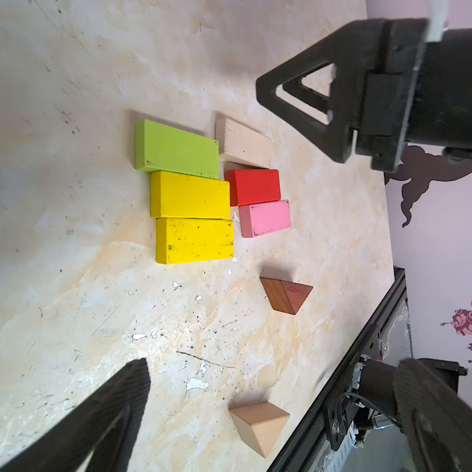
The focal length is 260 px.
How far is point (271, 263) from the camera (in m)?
0.283
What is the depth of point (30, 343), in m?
0.136
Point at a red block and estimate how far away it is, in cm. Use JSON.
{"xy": [254, 185], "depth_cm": 24.4}
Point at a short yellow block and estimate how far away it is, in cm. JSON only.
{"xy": [183, 195], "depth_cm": 18.9}
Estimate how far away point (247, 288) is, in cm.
25.6
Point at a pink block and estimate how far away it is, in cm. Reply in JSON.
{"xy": [264, 218], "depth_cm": 25.4}
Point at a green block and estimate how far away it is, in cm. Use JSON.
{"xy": [170, 150], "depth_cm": 18.2}
